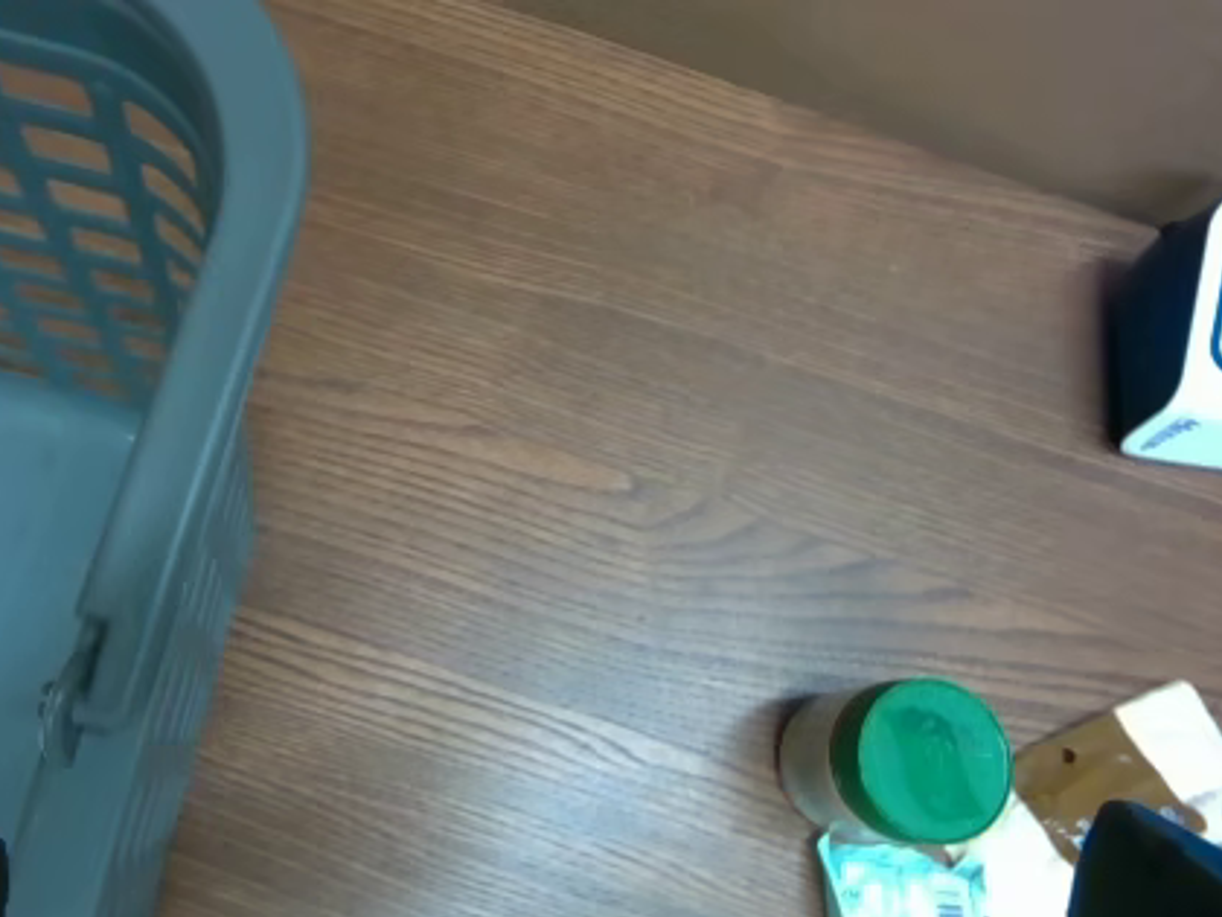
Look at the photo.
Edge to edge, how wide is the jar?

Around 0.061 meters

